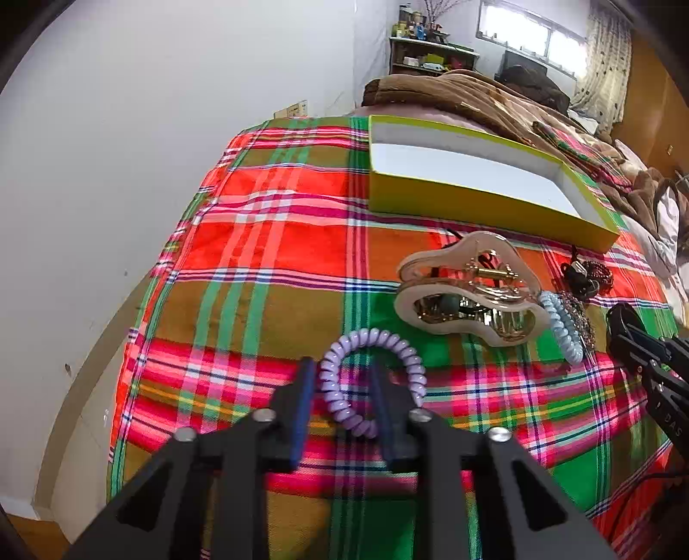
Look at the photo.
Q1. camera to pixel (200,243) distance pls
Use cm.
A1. approx. 17.2cm

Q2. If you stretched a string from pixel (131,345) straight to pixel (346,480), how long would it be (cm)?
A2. approx. 14.9cm

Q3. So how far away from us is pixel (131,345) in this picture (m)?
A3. approx. 0.130m

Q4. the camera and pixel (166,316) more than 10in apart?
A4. no

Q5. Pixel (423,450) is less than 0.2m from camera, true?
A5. yes

